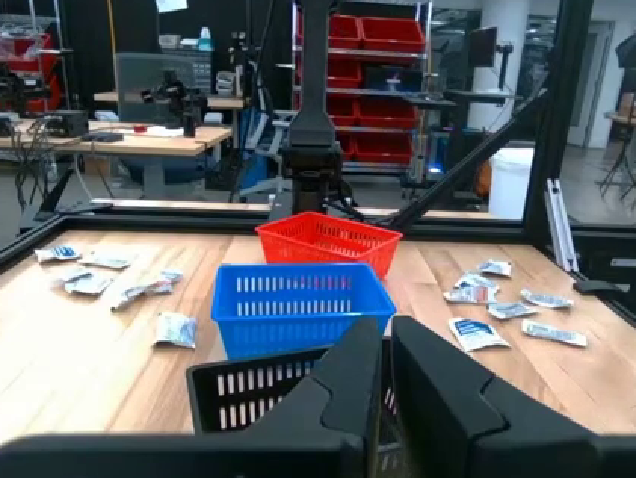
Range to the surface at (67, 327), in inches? 19.4 inches from the camera.
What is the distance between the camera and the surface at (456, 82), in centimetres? Maybe 320.2 centimetres.
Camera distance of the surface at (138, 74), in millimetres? 2429 millimetres or so.
